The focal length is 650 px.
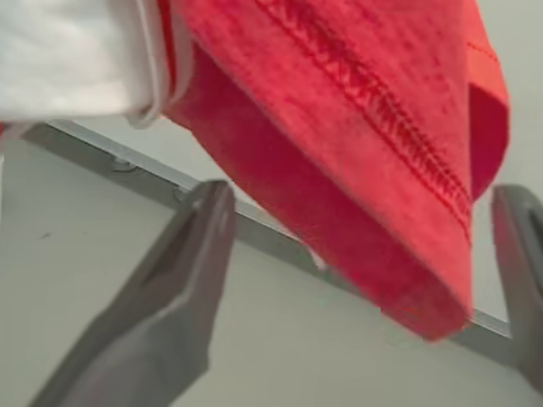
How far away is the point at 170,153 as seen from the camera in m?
0.811

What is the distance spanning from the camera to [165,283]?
0.304 ft

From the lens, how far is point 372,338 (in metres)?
0.794

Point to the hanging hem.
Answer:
[340, 45]

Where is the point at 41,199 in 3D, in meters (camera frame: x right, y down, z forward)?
(-0.300, -0.006, 0.872)

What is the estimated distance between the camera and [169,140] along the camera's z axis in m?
0.800

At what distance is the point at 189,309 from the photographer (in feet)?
0.300

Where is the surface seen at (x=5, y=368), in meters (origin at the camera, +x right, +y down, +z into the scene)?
(-0.265, 0.166, 0.667)

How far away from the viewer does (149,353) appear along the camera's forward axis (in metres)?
0.082

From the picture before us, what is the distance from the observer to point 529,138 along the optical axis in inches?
24.25

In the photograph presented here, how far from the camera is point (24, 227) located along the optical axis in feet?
2.706
